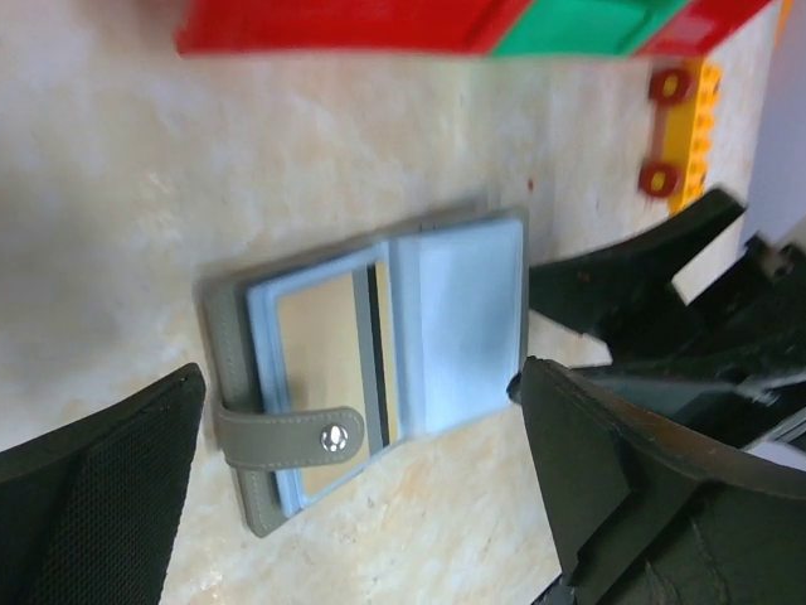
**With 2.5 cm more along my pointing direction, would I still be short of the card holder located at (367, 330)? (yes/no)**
yes

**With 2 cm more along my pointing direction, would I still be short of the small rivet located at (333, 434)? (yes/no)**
no

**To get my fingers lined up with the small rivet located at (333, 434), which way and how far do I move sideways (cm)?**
left 1.3 cm

